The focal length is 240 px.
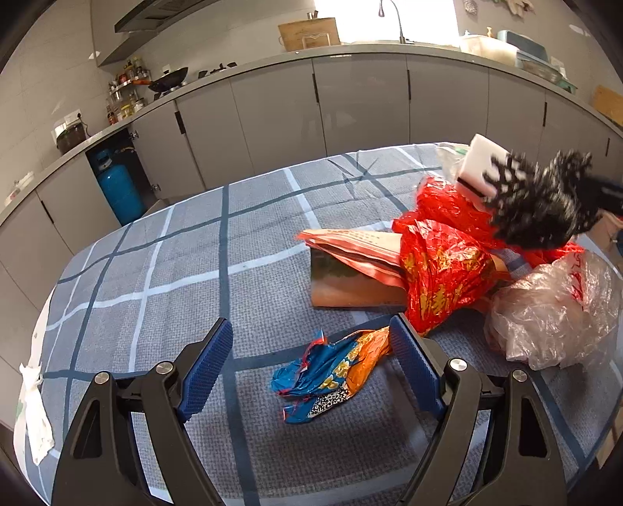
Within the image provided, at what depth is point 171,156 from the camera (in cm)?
128.1

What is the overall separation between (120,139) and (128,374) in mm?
1837

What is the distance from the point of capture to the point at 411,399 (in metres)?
0.120

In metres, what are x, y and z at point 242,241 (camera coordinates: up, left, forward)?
(0.016, 0.075, 0.265)

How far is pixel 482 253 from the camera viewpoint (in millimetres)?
120

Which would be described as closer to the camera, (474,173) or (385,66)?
(474,173)

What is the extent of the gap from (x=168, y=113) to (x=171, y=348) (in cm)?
147.8

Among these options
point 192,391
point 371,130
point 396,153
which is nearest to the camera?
point 192,391

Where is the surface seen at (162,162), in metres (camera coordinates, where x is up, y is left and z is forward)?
(0.630, 0.992, 1.326)

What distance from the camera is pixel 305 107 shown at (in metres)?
0.998

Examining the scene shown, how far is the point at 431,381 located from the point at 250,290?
175mm

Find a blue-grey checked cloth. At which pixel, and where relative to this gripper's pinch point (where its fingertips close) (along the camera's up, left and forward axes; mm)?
(163, 272), offset (15, 174, 120)

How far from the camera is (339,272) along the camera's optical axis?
0.565ft

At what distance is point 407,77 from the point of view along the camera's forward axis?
2.586 ft

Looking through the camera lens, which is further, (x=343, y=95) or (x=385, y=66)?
(x=343, y=95)

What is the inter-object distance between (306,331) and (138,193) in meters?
1.854

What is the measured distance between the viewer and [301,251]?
0.234 meters

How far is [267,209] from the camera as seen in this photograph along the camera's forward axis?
0.987 feet
